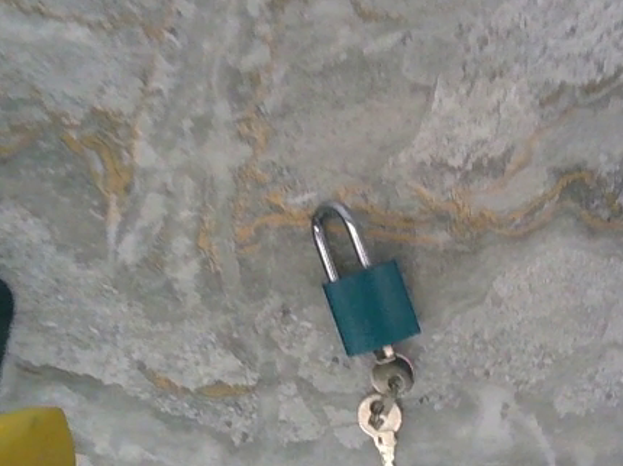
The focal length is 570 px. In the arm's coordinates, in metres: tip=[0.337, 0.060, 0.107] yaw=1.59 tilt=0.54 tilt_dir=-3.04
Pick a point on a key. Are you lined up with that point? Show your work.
Key: at (390, 372)
Spot straight below the gripper: (365, 354)
Offset right in the picture ≈ 0.008 m
Offset up in the picture ≈ -0.007 m
Picture right, in the arm's axes = (cos(yaw), sin(yaw)) = (cos(1.59), sin(1.59)) = (-0.019, 1.000)
Picture up, in the arm's axes = (-sin(yaw), cos(yaw)) = (-1.000, -0.019)
Move = offset right × picture right + offset up × picture up = 0.008 × (-0.019, 1.000) + (-0.007) × (-1.000, -0.019) = (0.007, 0.008) m
Goal = tip + move = (0.337, 0.060) + (0.007, 0.008) = (0.344, 0.068) m
Distance to move = √(0.007² + 0.008²) = 0.011 m
Lined up (within 0.02 m)? 0.011 < 0.02, so yes
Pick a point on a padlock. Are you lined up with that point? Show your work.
Padlock: at (371, 307)
Spot straight below the gripper: (365, 354)
Offset right in the picture ≈ 0.002 m
Offset up in the picture ≈ 0.014 m
Picture right, in the arm's axes = (cos(yaw), sin(yaw)) = (cos(1.59), sin(1.59)) = (-0.019, 1.000)
Picture up, in the arm's axes = (-sin(yaw), cos(yaw)) = (-1.000, -0.019)
Move = offset right × picture right + offset up × picture up = 0.002 × (-0.019, 1.000) + 0.014 × (-1.000, -0.019) = (-0.014, 0.002) m
Goal = tip + move = (0.337, 0.060) + (-0.014, 0.002) = (0.323, 0.062) m
Distance to move = √((-0.014)² + 0.002²) = 0.014 m
Lined up (within 0.02 m)? 0.014 < 0.02, so yes
